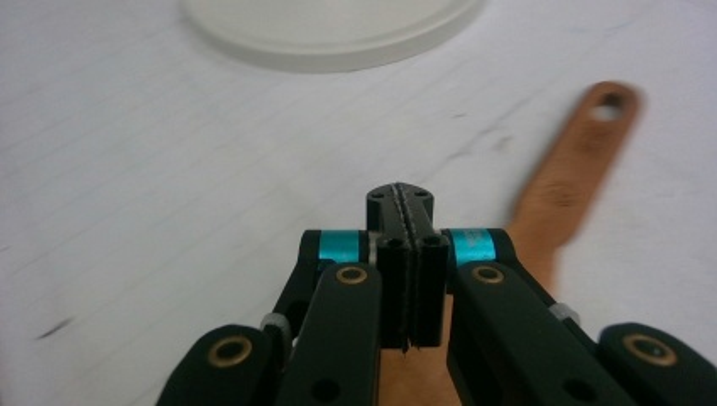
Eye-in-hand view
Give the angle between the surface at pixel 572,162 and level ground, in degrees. 7°
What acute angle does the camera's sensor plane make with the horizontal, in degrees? 33°
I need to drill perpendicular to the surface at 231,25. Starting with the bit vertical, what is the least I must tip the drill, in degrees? 0°
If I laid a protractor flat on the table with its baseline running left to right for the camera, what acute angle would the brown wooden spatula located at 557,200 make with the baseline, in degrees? 53°
